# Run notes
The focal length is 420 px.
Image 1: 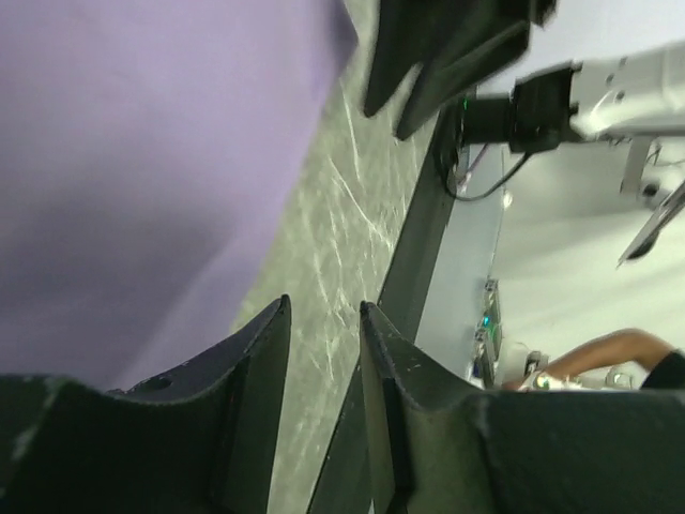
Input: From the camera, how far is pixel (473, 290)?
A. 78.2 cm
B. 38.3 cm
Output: A
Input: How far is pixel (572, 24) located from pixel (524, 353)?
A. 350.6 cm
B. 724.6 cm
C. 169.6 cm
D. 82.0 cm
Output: D
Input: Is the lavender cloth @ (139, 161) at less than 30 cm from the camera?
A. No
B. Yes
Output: B
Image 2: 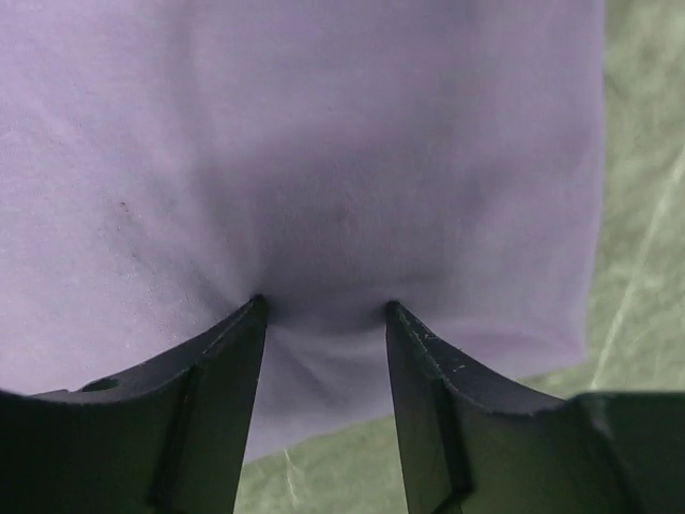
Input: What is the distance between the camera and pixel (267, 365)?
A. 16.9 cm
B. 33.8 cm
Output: A
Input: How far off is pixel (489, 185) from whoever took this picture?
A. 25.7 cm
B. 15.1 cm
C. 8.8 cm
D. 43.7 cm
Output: B
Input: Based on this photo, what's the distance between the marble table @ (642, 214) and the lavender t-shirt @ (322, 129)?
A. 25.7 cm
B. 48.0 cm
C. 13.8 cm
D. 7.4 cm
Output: C
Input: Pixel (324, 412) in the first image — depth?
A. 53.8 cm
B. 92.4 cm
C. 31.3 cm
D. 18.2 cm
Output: C
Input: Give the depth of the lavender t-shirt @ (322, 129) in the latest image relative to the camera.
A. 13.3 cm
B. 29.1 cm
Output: A
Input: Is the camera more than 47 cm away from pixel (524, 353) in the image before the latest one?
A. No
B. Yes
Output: B
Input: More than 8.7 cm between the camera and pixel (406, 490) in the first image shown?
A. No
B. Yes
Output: A
